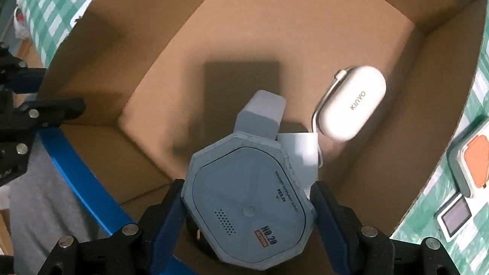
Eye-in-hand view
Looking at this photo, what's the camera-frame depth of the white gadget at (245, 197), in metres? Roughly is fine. 0.10 m.
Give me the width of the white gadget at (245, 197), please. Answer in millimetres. 53 mm.
